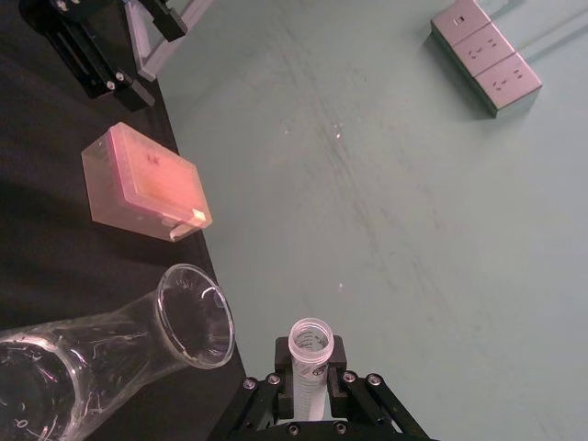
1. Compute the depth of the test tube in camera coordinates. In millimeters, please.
141 millimetres
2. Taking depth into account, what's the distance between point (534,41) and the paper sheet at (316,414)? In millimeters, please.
This image doesn't seem to have a paper sheet in it.
